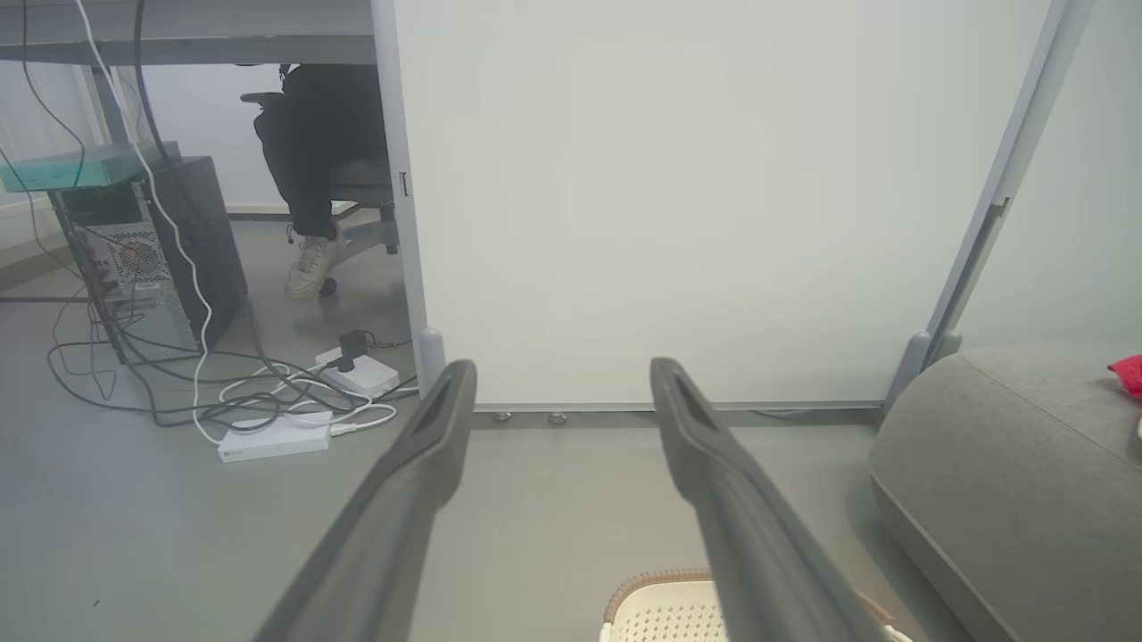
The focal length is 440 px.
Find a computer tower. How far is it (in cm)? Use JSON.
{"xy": [132, 264], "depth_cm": 96.6}
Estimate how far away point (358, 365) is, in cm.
106.6
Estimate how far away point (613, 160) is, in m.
0.66
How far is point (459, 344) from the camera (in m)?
0.78
